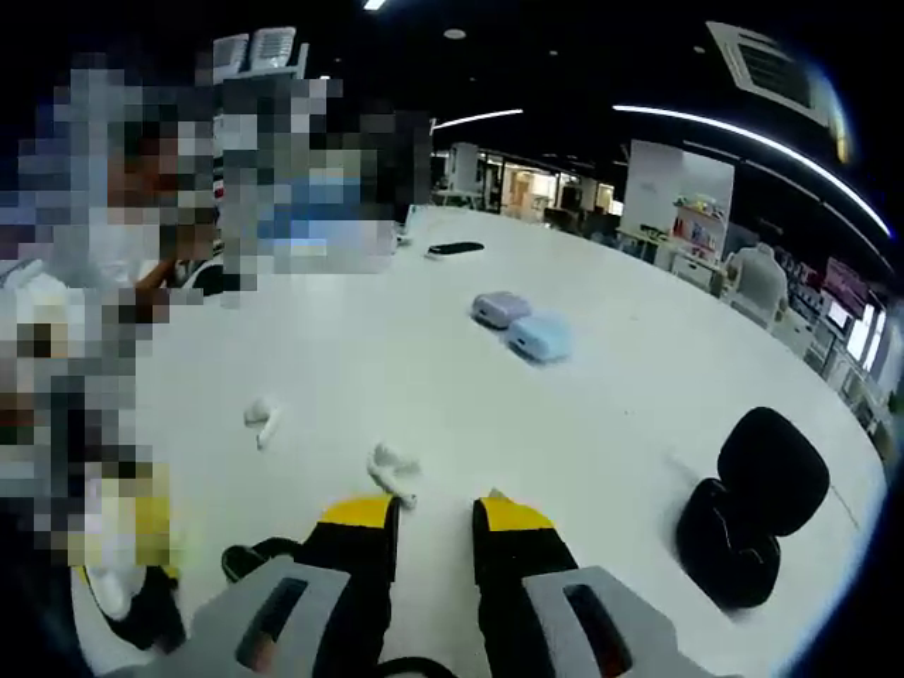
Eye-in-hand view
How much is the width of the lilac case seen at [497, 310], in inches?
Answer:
About 2.2 in.
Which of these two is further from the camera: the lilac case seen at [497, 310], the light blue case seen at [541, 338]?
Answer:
The lilac case.
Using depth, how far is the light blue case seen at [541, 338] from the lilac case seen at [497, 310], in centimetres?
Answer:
About 5.7 cm.
